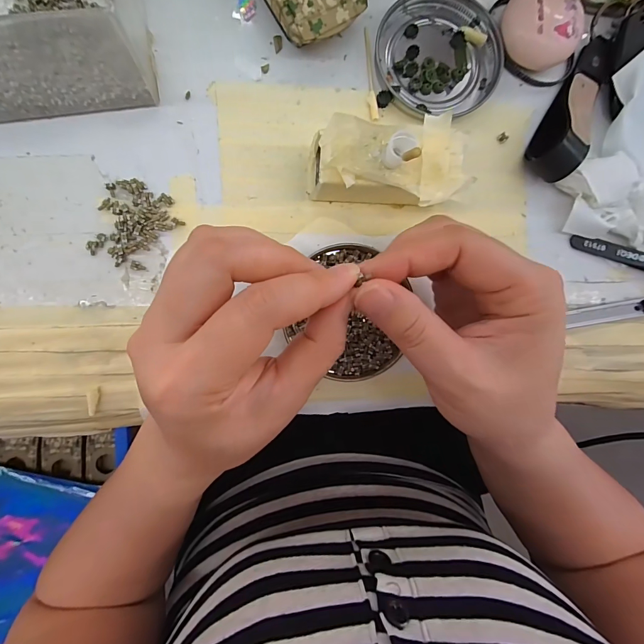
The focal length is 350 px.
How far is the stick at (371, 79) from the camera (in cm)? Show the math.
Edges: (364, 28), (375, 121)
Actual size ≈ 5.9 cm
Size in pixels = √((375 - 364)² + (121 - 28)²) = 94 px
Distance from the camera = focal length × actual size / size in pixels = 350 × 5.9 / 94 = 22.0 cm
